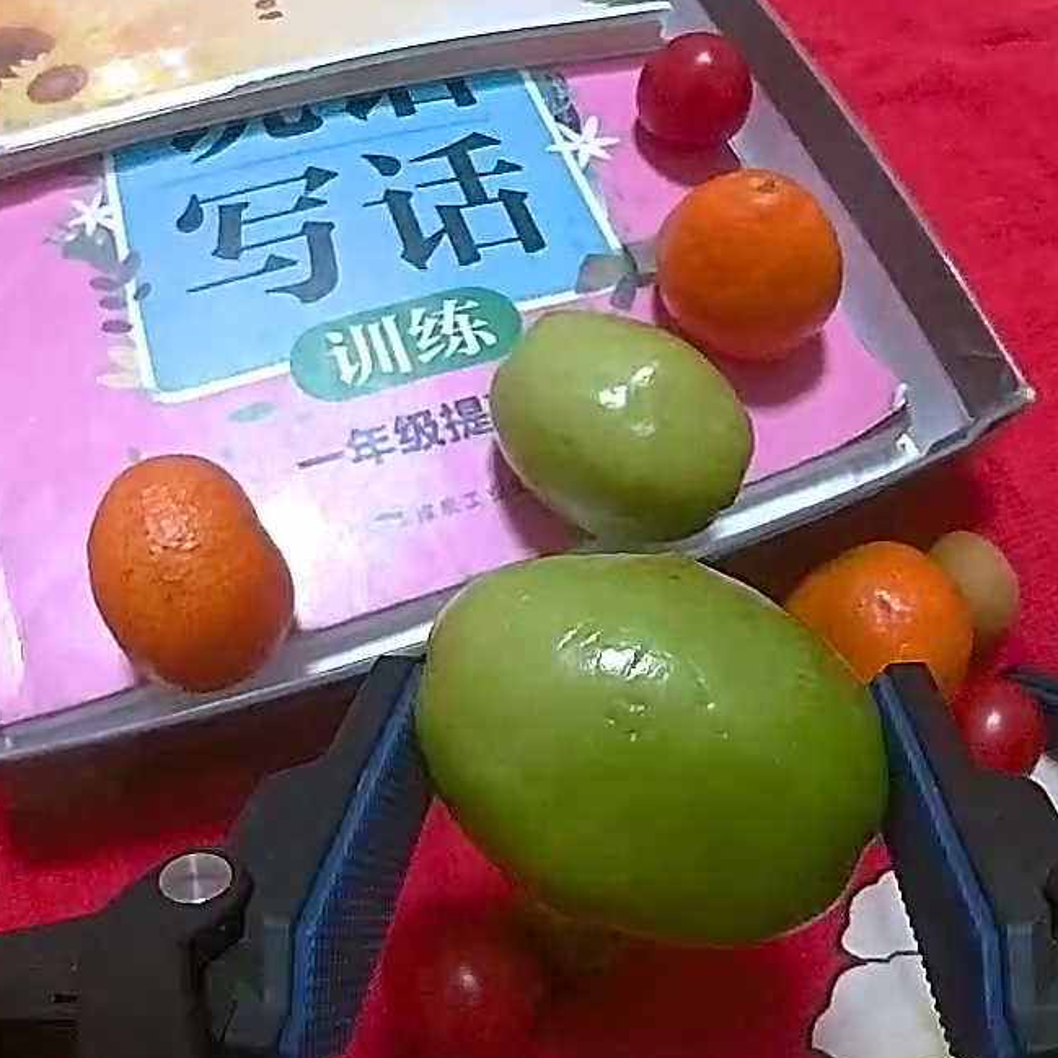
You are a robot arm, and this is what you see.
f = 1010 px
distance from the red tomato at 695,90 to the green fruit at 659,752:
19.1 cm.
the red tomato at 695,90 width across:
2.9 cm.
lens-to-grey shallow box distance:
23.7 cm.
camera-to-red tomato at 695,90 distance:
24.5 cm.
